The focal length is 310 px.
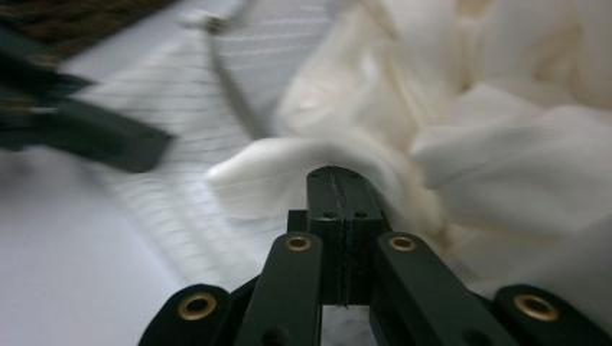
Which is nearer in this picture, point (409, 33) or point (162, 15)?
point (409, 33)

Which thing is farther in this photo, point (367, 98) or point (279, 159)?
point (367, 98)

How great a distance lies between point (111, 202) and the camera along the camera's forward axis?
129 mm

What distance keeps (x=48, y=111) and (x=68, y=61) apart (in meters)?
0.10

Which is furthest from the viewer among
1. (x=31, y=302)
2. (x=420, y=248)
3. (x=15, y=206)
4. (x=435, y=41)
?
(x=435, y=41)

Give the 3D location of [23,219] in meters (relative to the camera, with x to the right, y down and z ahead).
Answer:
(-0.113, 0.019, 0.125)

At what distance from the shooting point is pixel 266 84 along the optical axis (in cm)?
17.0

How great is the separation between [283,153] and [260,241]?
1.26 inches

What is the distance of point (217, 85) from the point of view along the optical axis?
15.9 cm

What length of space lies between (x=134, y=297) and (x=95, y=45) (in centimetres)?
16.3

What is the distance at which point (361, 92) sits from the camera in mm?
146

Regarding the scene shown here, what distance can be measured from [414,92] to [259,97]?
0.08 meters

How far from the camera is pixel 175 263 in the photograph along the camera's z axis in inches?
3.99

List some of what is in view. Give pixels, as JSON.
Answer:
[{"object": "white cloth", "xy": [504, 144]}]

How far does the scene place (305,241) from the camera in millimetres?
71

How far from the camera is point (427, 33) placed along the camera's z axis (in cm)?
15.5

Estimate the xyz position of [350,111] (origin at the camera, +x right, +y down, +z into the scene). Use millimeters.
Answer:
(20, -27, 139)

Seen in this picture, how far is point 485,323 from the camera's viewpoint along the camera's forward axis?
0.159 ft
